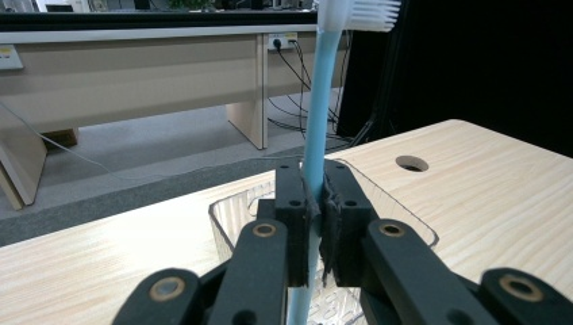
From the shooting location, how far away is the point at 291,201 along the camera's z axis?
0.267 feet

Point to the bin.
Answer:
[379,209]

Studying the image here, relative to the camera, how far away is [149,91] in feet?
4.533

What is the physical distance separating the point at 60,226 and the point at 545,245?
157.3 cm

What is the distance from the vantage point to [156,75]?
1361 mm

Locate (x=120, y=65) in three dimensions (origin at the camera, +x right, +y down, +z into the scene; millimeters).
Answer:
(-720, -422, 1266)

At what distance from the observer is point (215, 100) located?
1.583 m

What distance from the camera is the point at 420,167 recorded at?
44.7cm

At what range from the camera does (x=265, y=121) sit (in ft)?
5.847

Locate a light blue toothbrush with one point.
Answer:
(318, 127)

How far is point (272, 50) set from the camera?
157.3 cm

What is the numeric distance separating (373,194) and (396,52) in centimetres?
129.9

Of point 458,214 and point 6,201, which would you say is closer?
point 458,214

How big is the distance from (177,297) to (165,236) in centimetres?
28.4

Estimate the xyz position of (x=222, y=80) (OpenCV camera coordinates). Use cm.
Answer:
(-33.8, -43.3, 154.3)

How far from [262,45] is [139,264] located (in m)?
1.434

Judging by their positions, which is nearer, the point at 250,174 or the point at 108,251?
the point at 108,251

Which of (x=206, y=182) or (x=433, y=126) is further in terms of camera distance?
(x=206, y=182)

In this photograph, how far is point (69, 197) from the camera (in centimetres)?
142.3
